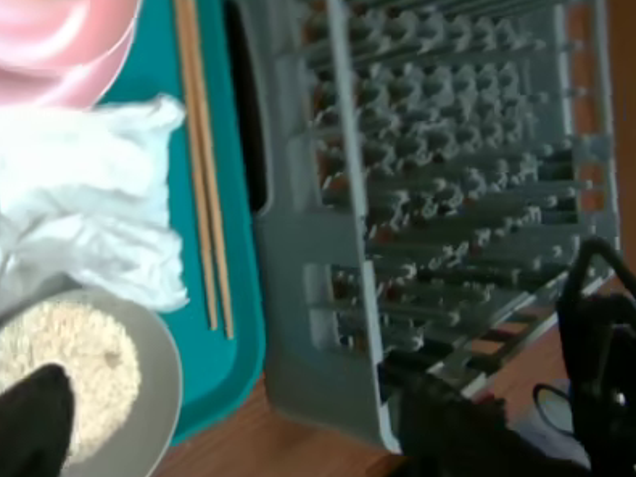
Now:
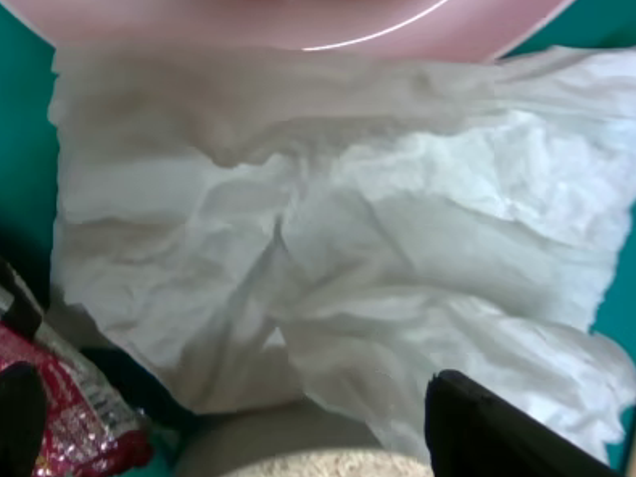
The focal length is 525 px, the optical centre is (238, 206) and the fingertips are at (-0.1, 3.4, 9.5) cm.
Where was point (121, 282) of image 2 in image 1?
out of view
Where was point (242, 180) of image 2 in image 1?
out of view
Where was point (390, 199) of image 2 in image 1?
[54, 185]
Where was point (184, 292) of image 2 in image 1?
out of view
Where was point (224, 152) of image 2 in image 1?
out of view
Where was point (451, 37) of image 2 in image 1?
[69, 99]
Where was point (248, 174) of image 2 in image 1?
out of view
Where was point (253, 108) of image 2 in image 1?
out of view
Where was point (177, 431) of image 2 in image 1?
out of view
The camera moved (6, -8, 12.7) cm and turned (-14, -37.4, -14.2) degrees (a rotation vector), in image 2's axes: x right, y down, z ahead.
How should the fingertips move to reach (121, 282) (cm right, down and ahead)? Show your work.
Same point in image 1: out of view, so can't triangulate
Estimated depth ~ 14.1 cm
Right of the camera = (x - centre x) * depth / focal length = (121 - 238) * 14.1 / 525 = -3.1 cm
Down from the camera = (y - centre y) * depth / focal length = (282 - 206) * 14.1 / 525 = 2.0 cm
From the fingertips = (right, down, depth) - fingertips = (-3.1, 2.0, 14.1) - (-0.1, 3.4, 9.5) = (-3.0, -1.4, 4.6) cm
Would closing now pinch that exact spot? no
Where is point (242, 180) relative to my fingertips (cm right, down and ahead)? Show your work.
Same point in image 1: out of view, so can't triangulate
Estimated depth ~ 13.1 cm
Right of the camera = (x - centre x) * depth / focal length = (242 - 238) * 13.1 / 525 = 0.1 cm
Down from the camera = (y - centre y) * depth / focal length = (180 - 206) * 13.1 / 525 = -0.6 cm
From the fingertips = (right, down, depth) - fingertips = (0.1, -0.6, 13.1) - (-0.1, 3.4, 9.5) = (0.2, -4.0, 3.6) cm
Would closing now pinch that exact spot? no
